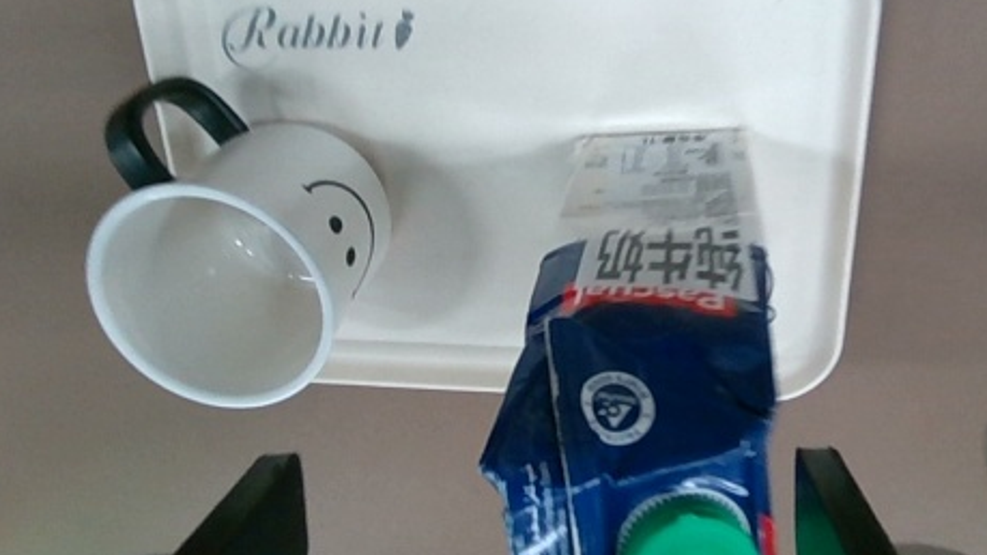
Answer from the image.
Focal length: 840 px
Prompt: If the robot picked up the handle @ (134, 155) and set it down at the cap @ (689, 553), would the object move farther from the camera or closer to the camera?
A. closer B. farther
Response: A.

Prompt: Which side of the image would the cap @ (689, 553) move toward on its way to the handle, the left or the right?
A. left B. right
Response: A.

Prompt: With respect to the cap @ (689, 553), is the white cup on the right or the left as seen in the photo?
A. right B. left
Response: B.

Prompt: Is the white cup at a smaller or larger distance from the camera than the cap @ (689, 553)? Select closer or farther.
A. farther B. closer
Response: A.

